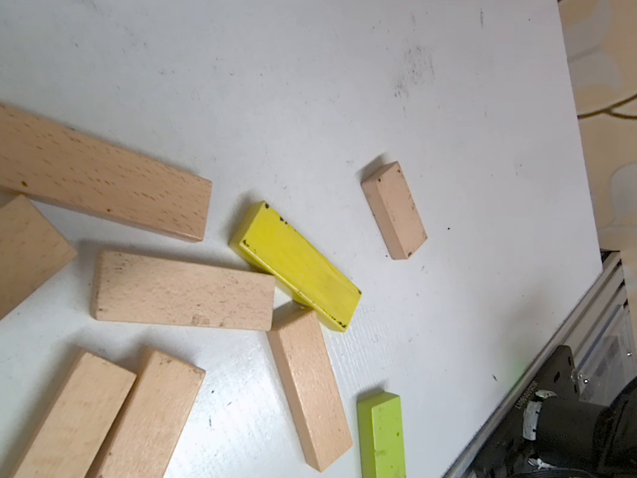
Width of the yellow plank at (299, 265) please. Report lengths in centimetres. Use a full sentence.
A gripper closing on the yellow plank at (299, 265) needs an opening of about 2.9cm.
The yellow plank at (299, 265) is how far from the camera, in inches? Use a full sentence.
Seen from the camera, the yellow plank at (299, 265) lies at a depth of 9.1in.
